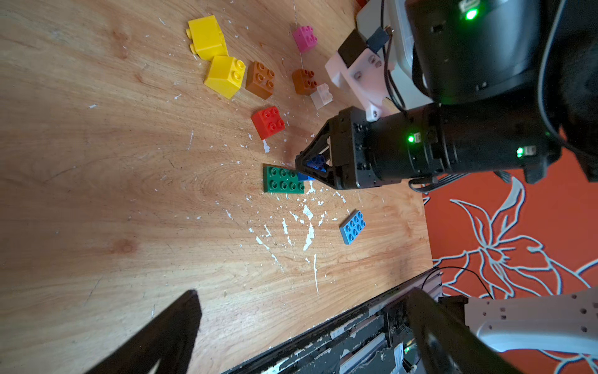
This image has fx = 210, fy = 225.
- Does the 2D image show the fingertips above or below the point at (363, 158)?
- below
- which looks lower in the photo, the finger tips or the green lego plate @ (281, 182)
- the finger tips
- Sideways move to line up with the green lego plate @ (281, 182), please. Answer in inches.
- 1.1 inches left
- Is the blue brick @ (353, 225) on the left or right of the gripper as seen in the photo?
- right
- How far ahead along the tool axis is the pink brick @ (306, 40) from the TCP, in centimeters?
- approx. 35.8 centimeters
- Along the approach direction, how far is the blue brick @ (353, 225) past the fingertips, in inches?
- approx. 9.4 inches
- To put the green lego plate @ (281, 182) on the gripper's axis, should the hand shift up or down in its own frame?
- down
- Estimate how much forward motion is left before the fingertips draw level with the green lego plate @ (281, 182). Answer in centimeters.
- approx. 18.5 centimeters
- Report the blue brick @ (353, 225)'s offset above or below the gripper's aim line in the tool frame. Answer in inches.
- 5.8 inches down
